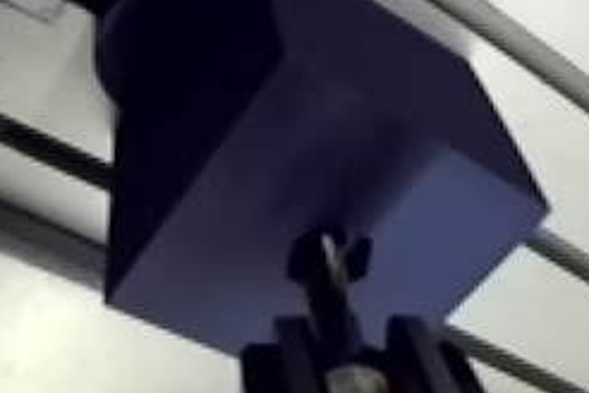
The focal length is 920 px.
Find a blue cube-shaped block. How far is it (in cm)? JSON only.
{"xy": [307, 118], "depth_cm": 17.8}
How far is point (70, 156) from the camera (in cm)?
27.4
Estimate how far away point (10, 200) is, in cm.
27.9
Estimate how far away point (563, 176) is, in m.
0.275
